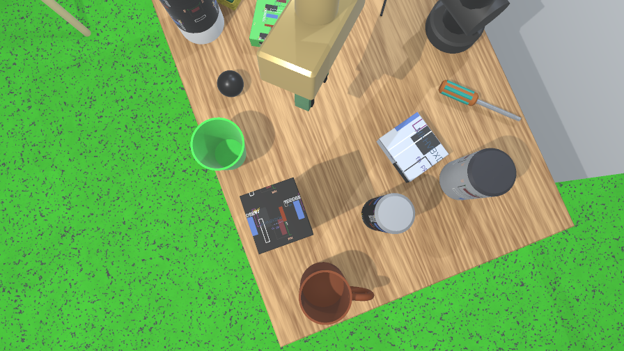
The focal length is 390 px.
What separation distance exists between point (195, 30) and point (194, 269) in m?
1.022

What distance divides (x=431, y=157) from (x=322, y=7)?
0.351 meters

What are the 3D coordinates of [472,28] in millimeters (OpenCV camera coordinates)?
(233, -214, 564)

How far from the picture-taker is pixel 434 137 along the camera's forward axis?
0.620 metres

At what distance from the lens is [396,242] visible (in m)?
0.629

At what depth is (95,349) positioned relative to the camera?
1.390 meters

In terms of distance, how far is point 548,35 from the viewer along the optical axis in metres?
1.014

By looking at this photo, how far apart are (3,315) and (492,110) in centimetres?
171.0

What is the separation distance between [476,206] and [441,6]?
332 mm

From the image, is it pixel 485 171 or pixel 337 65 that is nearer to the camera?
pixel 485 171

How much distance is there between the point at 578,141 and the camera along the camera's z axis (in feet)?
3.459

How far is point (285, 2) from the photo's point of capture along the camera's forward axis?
0.641 meters

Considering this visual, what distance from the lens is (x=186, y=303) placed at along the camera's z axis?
55.51 inches

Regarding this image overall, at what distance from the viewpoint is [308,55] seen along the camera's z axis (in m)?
0.350

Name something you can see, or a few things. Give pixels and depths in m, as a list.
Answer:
- mug (328, 294): 0.616 m
- ball (230, 83): 0.612 m
- box (412, 147): 0.617 m
- can (478, 175): 0.519 m

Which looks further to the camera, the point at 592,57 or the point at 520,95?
the point at 520,95

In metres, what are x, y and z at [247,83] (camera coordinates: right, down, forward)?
(-0.108, -0.155, 0.655)
